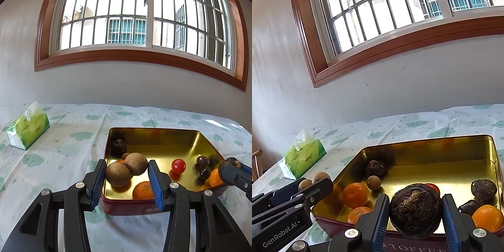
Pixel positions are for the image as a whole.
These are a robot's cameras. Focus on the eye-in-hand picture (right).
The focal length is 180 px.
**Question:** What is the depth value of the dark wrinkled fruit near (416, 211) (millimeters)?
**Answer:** The dark wrinkled fruit near (416, 211) appears at a camera distance of 95 millimeters.

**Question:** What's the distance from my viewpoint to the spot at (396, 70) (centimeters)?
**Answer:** The camera sees the spot at (396, 70) at a depth of 70.4 centimeters.

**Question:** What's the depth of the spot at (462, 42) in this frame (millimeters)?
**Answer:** Measured from the camera, the spot at (462, 42) is 526 millimeters away.

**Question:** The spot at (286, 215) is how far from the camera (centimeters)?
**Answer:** The spot at (286, 215) appears at a camera distance of 11.0 centimeters.

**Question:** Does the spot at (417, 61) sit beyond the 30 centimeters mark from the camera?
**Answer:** yes

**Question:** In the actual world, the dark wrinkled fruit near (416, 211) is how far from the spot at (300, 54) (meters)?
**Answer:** The 3D distance between the dark wrinkled fruit near (416, 211) and the spot at (300, 54) comes to 1.126 meters.

